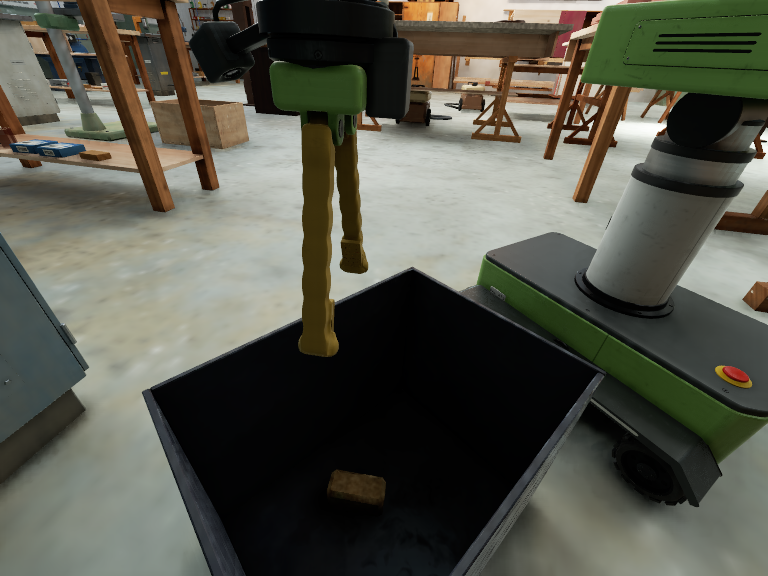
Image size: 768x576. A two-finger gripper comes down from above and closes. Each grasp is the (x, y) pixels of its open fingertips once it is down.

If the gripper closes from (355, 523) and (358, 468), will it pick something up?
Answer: Yes

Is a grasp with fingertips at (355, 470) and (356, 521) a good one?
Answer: Yes

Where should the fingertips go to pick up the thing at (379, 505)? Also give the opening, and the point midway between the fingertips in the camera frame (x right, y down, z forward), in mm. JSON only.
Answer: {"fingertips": [[354, 524], [360, 468]], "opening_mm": 89, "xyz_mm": [-46, 357, 573]}

